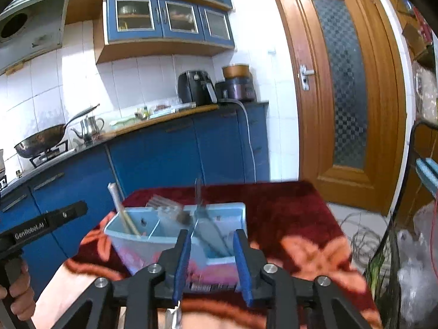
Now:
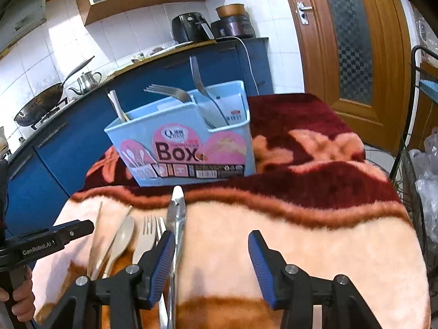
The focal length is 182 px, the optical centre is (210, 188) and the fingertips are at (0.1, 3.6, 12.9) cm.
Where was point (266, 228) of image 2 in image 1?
out of view
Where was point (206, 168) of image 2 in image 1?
[201, 284]
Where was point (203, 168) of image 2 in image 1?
[198, 284]
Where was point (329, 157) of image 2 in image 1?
[315, 268]
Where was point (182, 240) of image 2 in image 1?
out of view
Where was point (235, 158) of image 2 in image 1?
[229, 280]
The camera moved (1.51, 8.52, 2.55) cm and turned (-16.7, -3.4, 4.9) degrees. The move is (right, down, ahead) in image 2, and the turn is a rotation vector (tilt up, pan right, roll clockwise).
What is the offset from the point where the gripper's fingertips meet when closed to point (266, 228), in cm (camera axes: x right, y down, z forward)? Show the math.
Same point in image 1: out of view, so can't triangulate
Depth ≈ 16.4 cm
Right of the camera ≈ 5.3 cm
Down from the camera ≈ 3.8 cm
Offset = (right, down, depth) - fingertips = (5.3, 3.8, 16.4) - (0.1, 3.6, 12.9) = (5.2, 0.2, 3.5) cm
Between the fingers? no
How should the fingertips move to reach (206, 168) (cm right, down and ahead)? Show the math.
Same point in image 1: (201, 284)
Lens distortion: too large to triangulate
Depth ≈ 22.4 cm
Right of the camera = (x - centre x) * depth / focal length = (206 - 210) * 22.4 / 182 = -0.5 cm
Down from the camera = (y - centre y) * depth / focal length = (168 - 188) * 22.4 / 182 = -2.5 cm
Offset = (right, down, depth) - fingertips = (-0.5, -2.5, 22.4) - (0.1, 3.6, 12.9) = (-0.6, -6.1, 9.5) cm
Between the fingers? no
